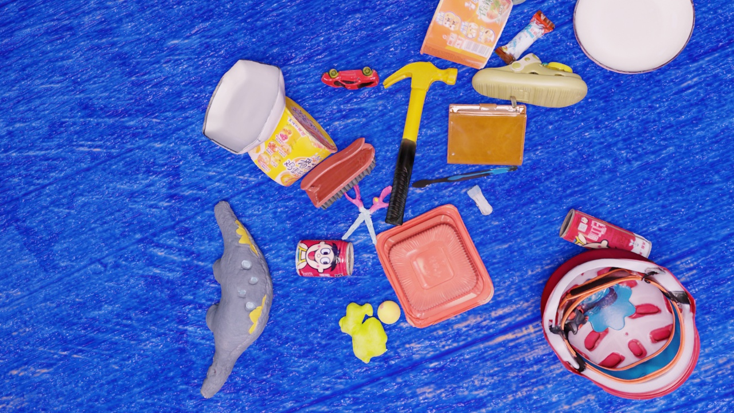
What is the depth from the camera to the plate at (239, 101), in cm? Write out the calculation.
Edges: (268, 64), (226, 149)
Real size across the view ≈ 16.7 cm
Size in the image = √((268 − 226)² + (149 − 64)²) = 95 px
Focal length ≈ 530 px
Distance from the camera = focal length × real size ÷ size in the image = 530 × 16.7 ÷ 95 = 93.2 cm
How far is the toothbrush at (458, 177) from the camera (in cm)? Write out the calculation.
Edges: (412, 185), (517, 167)
Real size across the view ≈ 19.1 cm
Size in the image = √((517 − 412)² + (185 − 167)²) = 107 px
Distance from the camera = focal length × real size ÷ size in the image = 530 × 19.1 ÷ 107 = 94.6 cm
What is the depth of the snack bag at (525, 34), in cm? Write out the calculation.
Edges: (502, 59), (547, 18)
Real size across the view ≈ 10.8 cm
Size in the image = √((547 − 502)² + (59 − 18)²) = 61 px
Distance from the camera = focal length × real size ÷ size in the image = 530 × 10.8 ÷ 61 = 93.8 cm
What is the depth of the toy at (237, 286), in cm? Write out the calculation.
Edges: (224, 201), (209, 398)
Real size across the view ≈ 35.6 cm
Size in the image = √((224 − 209)² + (398 − 201)²) = 198 px
Distance from the camera = focal length × real size ÷ size in the image = 530 × 35.6 ÷ 198 = 95.3 cm
